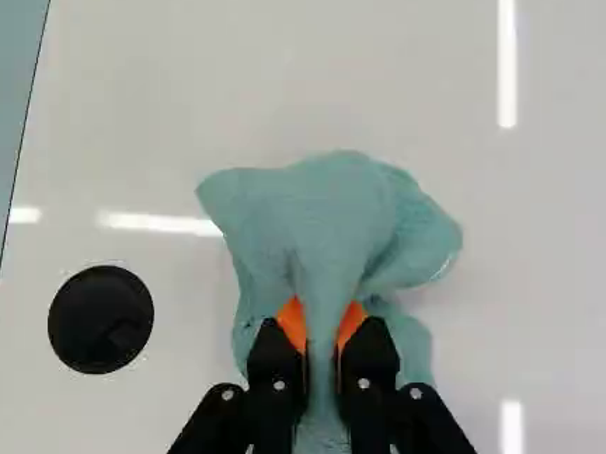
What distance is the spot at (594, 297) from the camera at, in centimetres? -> 26.3 cm
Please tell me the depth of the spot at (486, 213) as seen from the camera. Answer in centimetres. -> 28.4 cm
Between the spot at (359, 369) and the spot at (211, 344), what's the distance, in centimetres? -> 18.9 cm
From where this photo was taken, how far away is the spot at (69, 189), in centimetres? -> 31.2 cm
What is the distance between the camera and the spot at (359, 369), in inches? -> 4.7 in
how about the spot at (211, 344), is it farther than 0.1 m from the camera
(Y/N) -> Y
